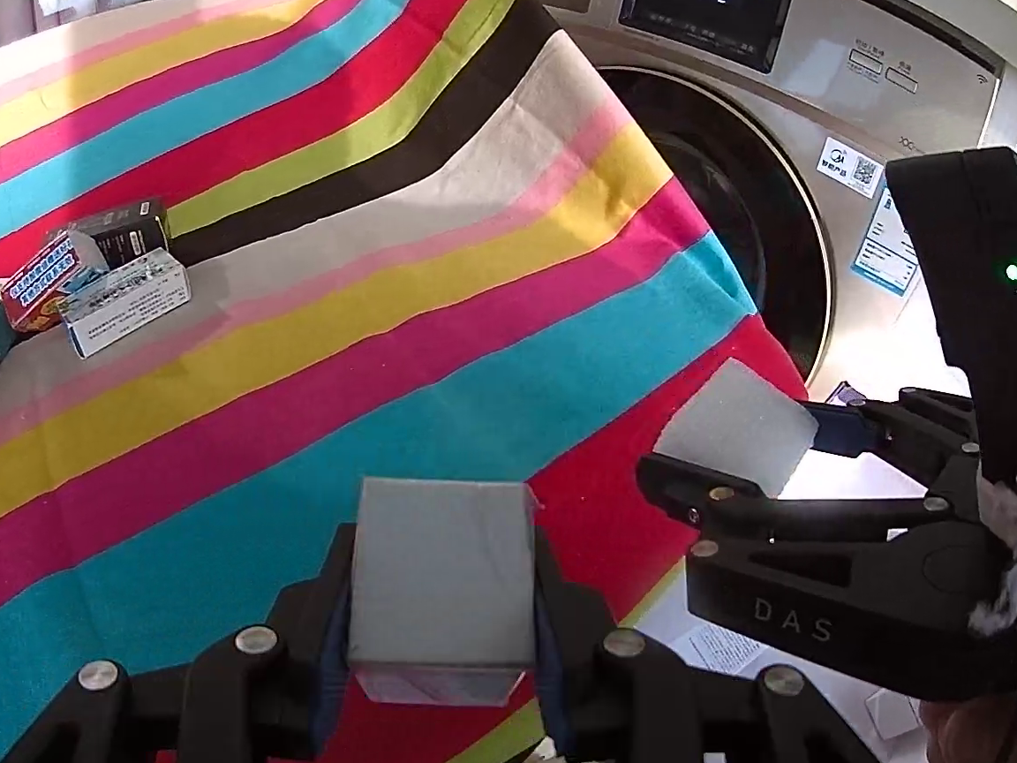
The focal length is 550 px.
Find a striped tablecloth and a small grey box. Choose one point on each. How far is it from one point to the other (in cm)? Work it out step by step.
Striped tablecloth: at (258, 288), depth: about 28.4 cm
Small grey box: at (442, 580), depth: about 9.6 cm
Difference in the image plane: about 13.9 cm
Depth difference = 28.4 - 9.6 = 18.8 cm
Distance = sqrt(difference in the image plane^2 + depth difference^2) = sqrt(13.9^2 + 18.8^2) = 23.4 cm
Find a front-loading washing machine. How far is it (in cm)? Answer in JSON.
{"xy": [788, 139], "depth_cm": 36.9}
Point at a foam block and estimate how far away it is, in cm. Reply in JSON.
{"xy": [741, 429], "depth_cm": 16.5}
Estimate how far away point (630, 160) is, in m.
0.309
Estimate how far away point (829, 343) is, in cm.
44.0
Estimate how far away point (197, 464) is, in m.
0.203
